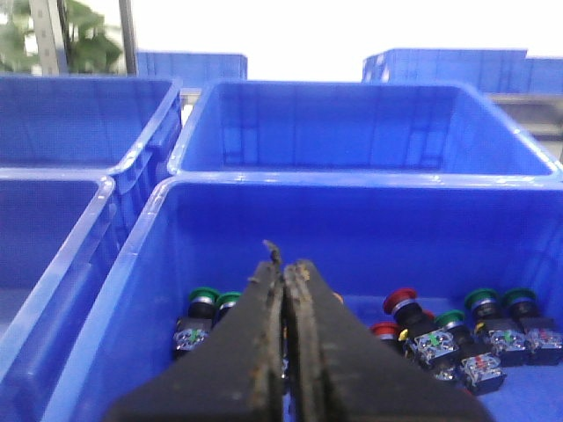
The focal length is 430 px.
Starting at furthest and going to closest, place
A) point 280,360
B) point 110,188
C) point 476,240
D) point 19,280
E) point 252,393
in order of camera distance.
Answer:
point 19,280 > point 476,240 > point 110,188 > point 280,360 > point 252,393

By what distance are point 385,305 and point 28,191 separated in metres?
0.38

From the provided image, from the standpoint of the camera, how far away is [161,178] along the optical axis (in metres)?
0.55

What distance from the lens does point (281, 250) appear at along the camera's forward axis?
0.47 m

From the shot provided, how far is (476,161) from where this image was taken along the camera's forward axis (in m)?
0.62

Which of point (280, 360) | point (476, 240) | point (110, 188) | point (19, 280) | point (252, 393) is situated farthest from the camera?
point (19, 280)

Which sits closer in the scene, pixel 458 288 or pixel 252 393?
pixel 252 393

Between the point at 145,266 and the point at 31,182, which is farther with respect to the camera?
the point at 31,182

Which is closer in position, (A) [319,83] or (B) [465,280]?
(B) [465,280]

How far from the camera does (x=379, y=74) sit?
1.52m

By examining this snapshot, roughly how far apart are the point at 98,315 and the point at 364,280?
0.30m

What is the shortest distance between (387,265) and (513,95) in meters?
0.83

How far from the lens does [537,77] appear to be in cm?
150.8

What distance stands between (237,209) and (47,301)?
19.4 cm

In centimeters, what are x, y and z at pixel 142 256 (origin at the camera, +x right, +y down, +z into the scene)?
(-11.2, 5.2, 34.8)

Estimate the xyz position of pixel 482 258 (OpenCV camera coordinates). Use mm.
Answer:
(220, 74, 478)

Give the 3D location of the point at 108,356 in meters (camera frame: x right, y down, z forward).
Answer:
(-0.113, 0.107, 0.282)

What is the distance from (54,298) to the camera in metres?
0.31

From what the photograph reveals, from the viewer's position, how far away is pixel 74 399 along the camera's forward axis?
240 millimetres

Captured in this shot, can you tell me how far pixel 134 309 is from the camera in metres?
0.33

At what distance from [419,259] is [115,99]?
1.738ft

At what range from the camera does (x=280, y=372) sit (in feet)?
0.28
